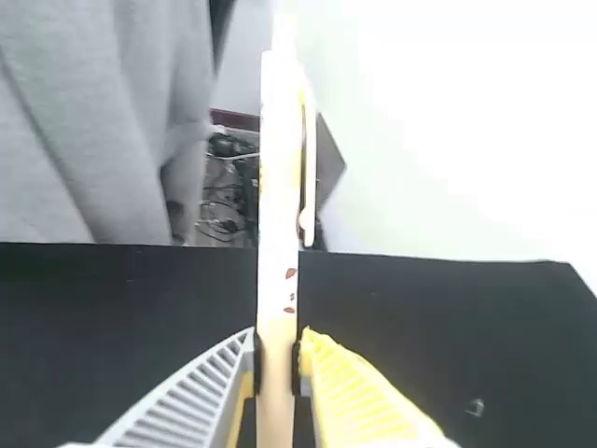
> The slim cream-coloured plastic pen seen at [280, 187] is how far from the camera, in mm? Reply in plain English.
Maybe 113 mm.
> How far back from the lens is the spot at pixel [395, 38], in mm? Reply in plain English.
Roughly 809 mm from the viewpoint.
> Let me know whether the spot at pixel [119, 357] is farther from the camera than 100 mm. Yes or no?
Yes
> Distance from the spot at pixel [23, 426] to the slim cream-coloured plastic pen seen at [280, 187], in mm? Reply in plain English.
I'd say 265 mm.
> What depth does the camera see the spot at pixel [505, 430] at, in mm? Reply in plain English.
Close to 394 mm.
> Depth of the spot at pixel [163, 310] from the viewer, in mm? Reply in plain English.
The depth is 342 mm.
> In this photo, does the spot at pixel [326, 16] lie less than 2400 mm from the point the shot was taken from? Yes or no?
Yes
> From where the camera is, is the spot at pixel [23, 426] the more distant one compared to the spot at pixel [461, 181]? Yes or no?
No
